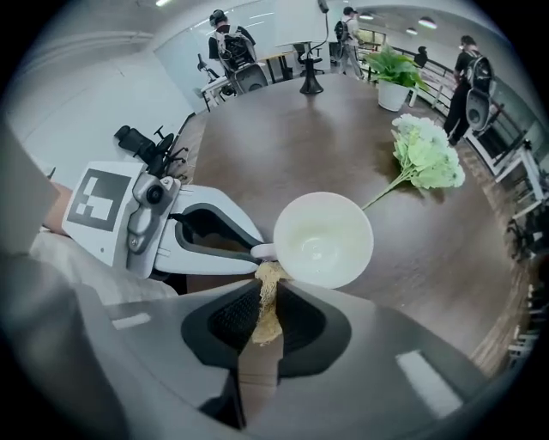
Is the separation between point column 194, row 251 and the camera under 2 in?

no

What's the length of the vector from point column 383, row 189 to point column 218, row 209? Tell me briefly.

approx 10.3 in

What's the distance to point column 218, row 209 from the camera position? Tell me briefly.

Maybe 5.0 in.

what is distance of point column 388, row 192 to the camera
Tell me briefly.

Maybe 7.2 in.

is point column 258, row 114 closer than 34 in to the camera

yes

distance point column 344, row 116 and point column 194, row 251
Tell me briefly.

~18.0 in

